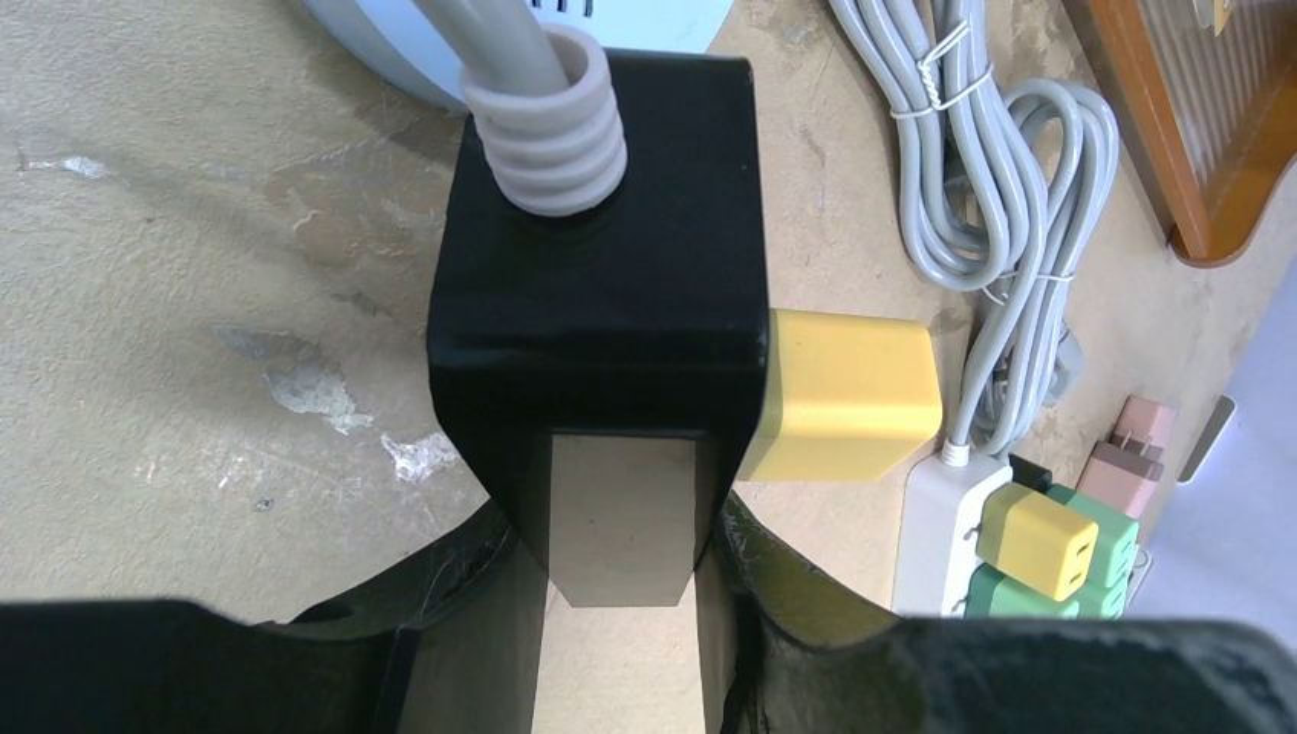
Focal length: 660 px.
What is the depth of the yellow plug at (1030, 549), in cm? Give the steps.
Real size ≈ 4.4 cm
Opposite edges: (1016, 578), (1055, 502)
Apparent size = √((1055 - 1016)² + (578 - 502)²) = 85 px
Depth = focal length · real size / apparent size = 660 · 4.4 / 85 = 34.2 cm
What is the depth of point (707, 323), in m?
0.06
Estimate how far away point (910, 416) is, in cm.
12.3
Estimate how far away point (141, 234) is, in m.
0.13
